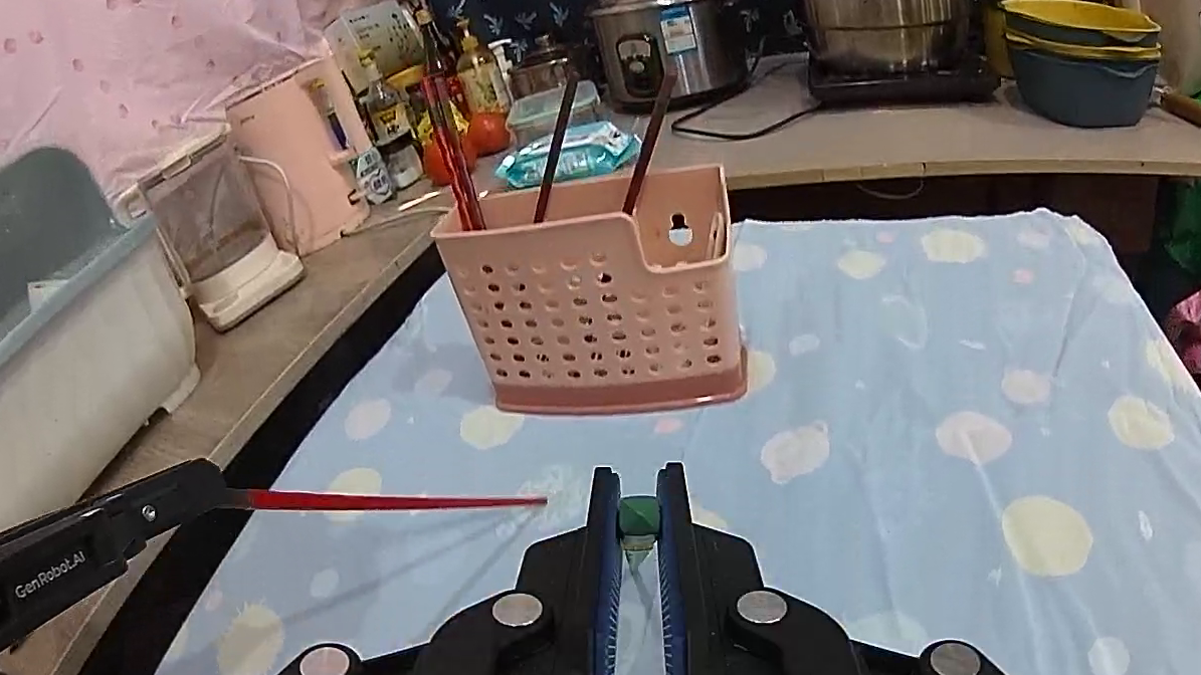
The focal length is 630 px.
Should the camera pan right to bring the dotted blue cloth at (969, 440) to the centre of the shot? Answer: yes
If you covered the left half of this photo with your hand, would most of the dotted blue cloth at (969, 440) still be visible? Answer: yes
